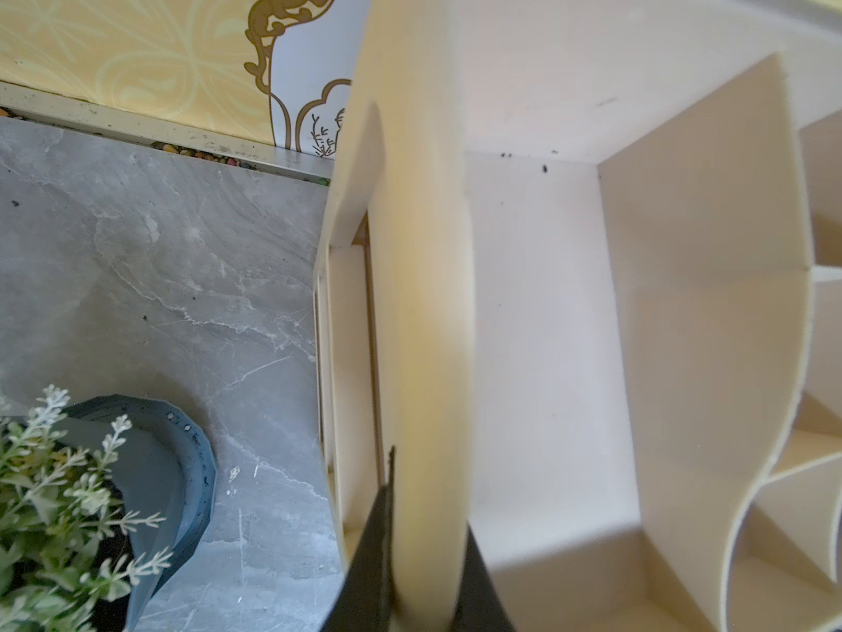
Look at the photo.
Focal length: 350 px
gap between jaw tips and the organizer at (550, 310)? -> 9.3 cm
gap between jaw tips and the potted plant? -> 15.1 cm
